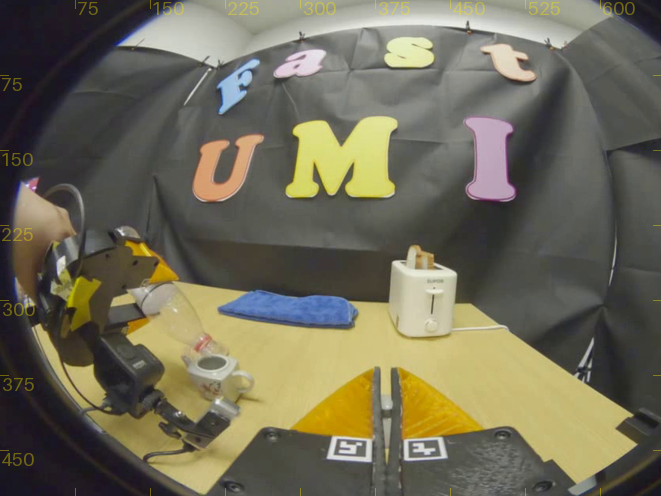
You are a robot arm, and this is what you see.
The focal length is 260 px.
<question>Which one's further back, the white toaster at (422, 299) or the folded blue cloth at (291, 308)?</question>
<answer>the folded blue cloth</answer>
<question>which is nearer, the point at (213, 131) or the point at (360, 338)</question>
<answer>the point at (360, 338)</answer>
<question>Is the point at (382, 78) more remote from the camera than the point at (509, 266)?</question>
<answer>yes</answer>
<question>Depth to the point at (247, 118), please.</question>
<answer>93.3cm</answer>
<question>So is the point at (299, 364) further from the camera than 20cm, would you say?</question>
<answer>yes</answer>
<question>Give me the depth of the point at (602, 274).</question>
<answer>43.3cm</answer>
